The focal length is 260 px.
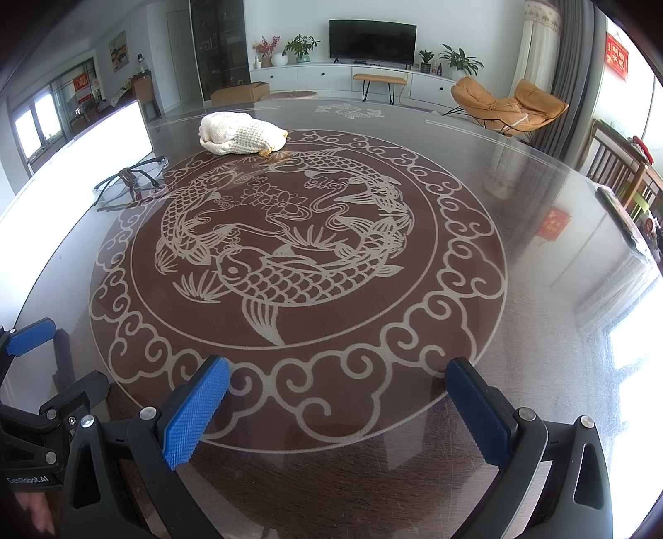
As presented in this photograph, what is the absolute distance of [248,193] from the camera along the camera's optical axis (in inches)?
7.78

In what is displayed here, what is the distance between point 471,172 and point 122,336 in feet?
1.125

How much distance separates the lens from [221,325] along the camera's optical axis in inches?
4.97

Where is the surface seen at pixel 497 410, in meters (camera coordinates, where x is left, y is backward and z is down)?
(-0.054, -0.065, 0.042)

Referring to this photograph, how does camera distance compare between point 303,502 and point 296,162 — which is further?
point 296,162

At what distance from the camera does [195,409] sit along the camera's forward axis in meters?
0.075

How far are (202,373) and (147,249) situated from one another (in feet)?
0.448

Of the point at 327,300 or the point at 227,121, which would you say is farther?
the point at 227,121

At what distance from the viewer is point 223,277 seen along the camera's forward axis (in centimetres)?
14.5

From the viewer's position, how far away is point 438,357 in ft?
0.381

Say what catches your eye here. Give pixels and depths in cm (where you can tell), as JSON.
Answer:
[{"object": "dark round table", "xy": [539, 249], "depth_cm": 16.4}, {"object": "bright white panel", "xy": [91, 145]}, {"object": "carved fish motif", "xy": [282, 241], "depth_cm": 16.2}]

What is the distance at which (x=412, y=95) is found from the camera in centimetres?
192.5

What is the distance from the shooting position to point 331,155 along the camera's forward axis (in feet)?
0.778

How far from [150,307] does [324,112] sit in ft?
1.201

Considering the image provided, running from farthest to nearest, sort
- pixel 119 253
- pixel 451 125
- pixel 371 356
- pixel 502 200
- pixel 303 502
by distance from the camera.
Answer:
pixel 451 125 > pixel 502 200 > pixel 119 253 > pixel 371 356 > pixel 303 502

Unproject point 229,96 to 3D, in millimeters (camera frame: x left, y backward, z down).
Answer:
(1148, -2022, -2039)

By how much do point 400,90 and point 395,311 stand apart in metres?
2.690

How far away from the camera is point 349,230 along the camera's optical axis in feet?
0.553
